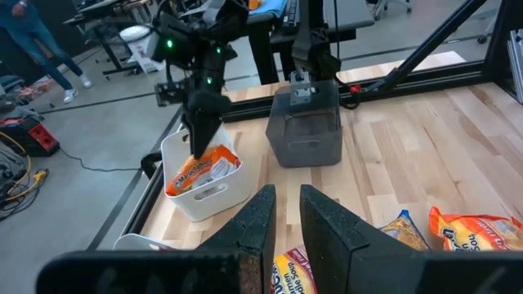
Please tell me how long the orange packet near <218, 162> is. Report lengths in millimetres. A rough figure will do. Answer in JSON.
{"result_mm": 112}
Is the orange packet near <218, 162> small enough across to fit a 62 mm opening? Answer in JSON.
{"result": true}
